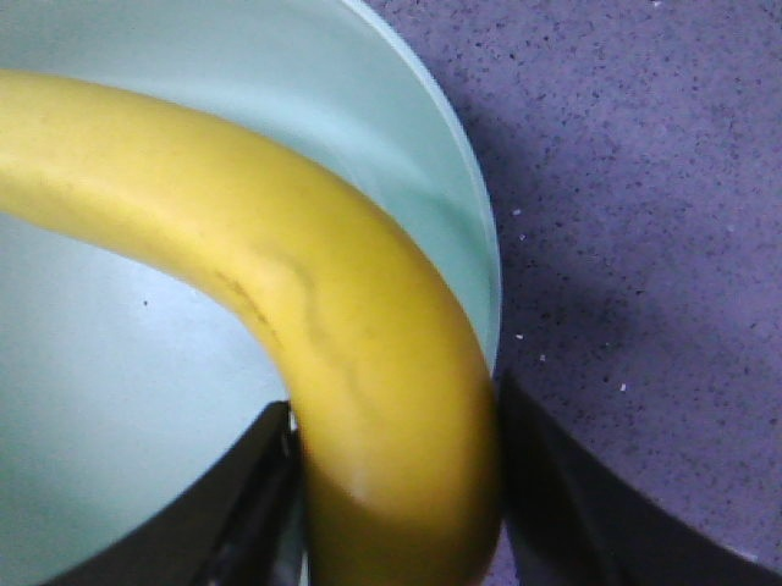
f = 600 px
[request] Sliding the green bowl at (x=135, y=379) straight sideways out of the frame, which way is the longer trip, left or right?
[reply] Right
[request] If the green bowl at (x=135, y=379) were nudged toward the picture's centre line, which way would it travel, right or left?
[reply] Right
